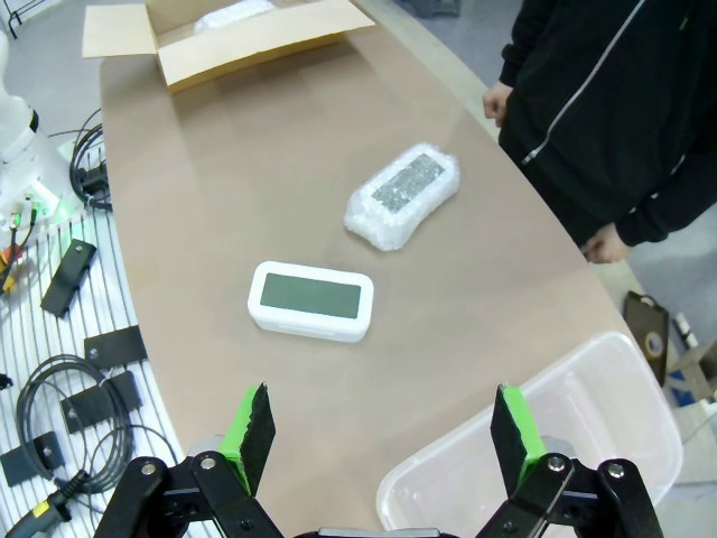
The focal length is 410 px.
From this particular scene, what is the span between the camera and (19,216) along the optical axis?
0.597 m

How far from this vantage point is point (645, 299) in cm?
153.0

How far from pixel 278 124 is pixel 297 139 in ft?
0.154

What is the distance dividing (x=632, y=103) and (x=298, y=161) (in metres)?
0.507

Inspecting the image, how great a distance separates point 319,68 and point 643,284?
68.39 inches

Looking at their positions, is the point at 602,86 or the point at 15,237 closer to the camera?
the point at 602,86

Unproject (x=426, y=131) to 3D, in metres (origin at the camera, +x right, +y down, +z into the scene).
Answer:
(0.110, -0.236, 0.622)

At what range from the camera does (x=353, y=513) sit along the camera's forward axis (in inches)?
15.44

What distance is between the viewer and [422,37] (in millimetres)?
2128

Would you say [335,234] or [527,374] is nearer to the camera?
[527,374]

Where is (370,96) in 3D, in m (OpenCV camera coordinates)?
(0.020, -0.309, 0.647)

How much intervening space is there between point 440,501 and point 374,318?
23.0 centimetres

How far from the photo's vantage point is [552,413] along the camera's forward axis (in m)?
0.460

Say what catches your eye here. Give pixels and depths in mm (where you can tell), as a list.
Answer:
- clear plastic tub [626, 371]
- bare white clock [310, 300]: 441 mm

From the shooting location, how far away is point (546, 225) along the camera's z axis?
565mm

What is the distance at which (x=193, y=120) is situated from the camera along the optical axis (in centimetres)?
60.3

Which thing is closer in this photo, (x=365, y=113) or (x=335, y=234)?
(x=335, y=234)

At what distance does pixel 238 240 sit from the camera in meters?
0.518
